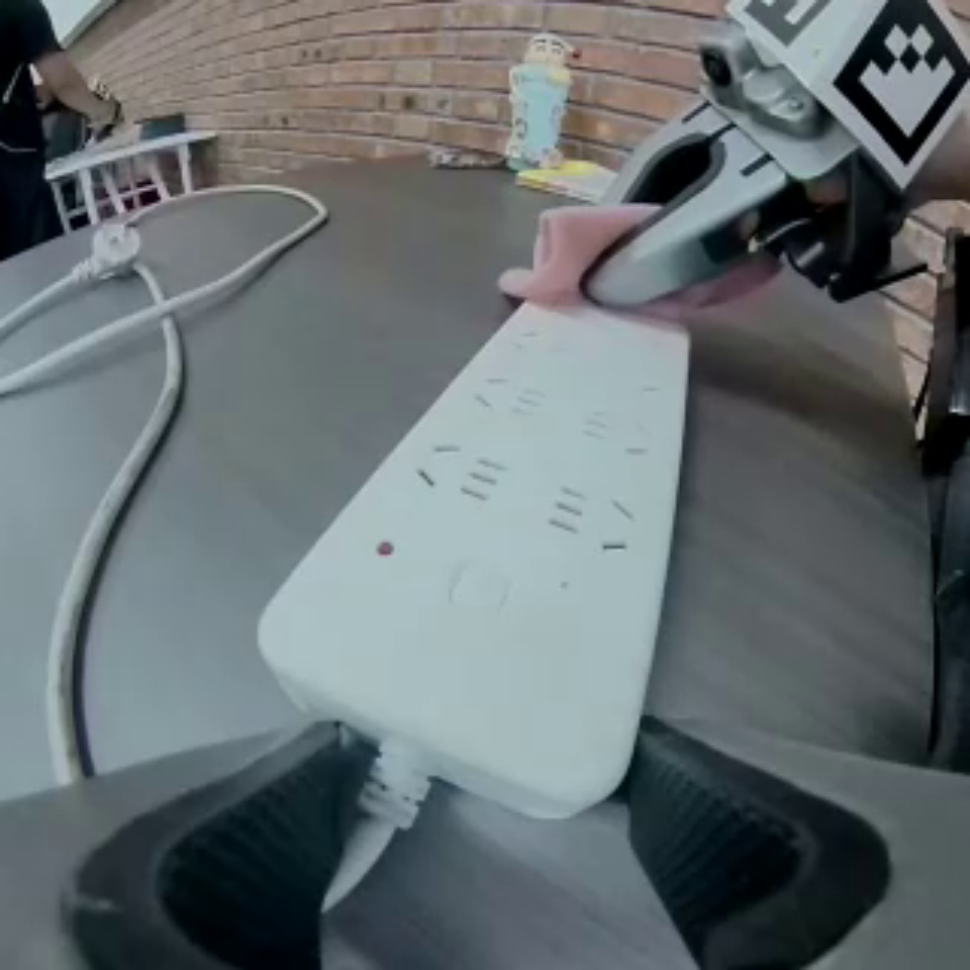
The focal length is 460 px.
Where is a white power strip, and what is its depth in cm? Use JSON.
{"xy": [474, 613], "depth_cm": 9.9}
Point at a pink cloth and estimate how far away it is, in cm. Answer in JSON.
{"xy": [568, 244], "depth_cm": 18.5}
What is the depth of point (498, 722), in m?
0.084
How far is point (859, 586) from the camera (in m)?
0.148
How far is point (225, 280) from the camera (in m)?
0.260
